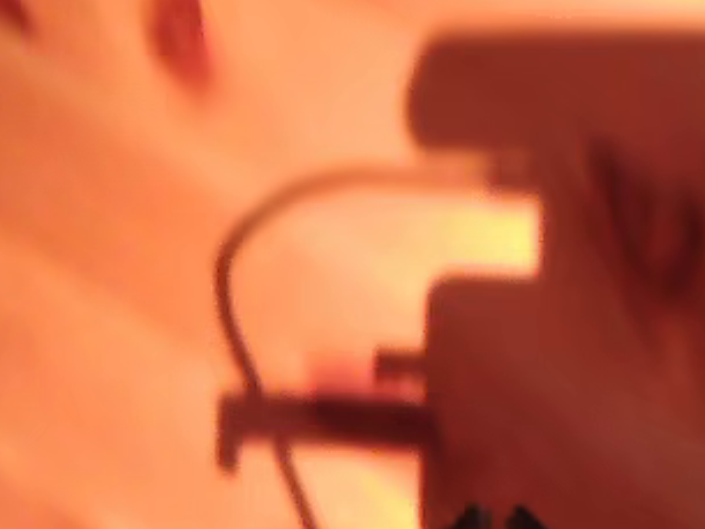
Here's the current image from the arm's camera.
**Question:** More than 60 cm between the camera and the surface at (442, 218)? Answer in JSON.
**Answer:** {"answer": false}

